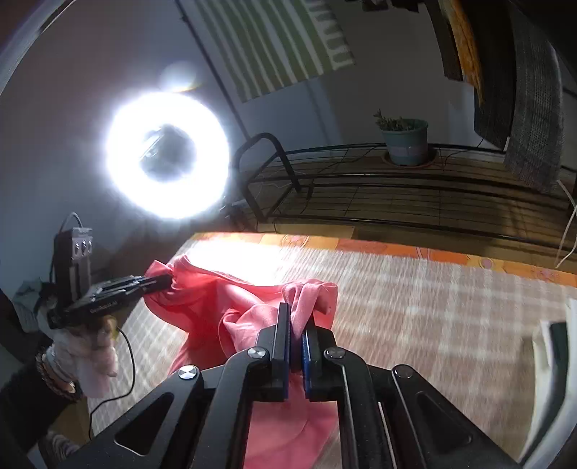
pixel <112, 236> z-depth	177.0 centimetres
camera range to pixel <437, 256>	23.5 centimetres
pixel <326, 239> depth value	34.0 centimetres
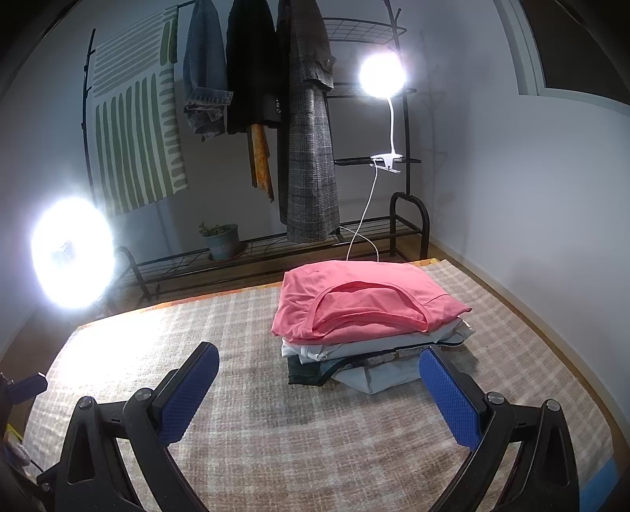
pixel <309, 198> z-depth	68.1 centimetres
camera range to pixel <297, 165>	64.6 centimetres
pixel <174, 116> depth value	64.7 centimetres
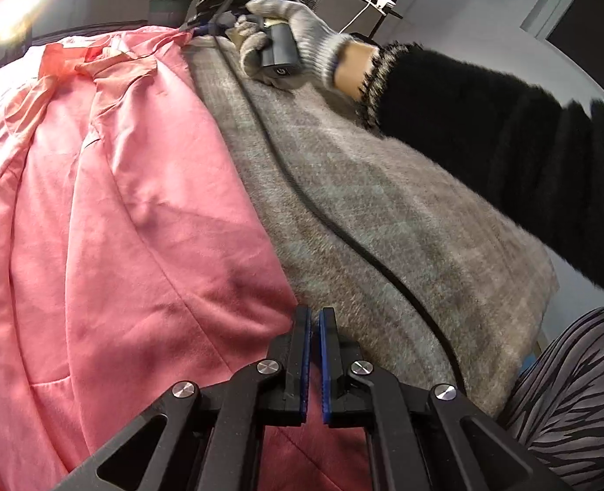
pixel <327, 265> z-depth	15.4 centimetres
camera range to pixel <245, 336>	10.6 centimetres
pixel <221, 304> depth value	11.0 centimetres
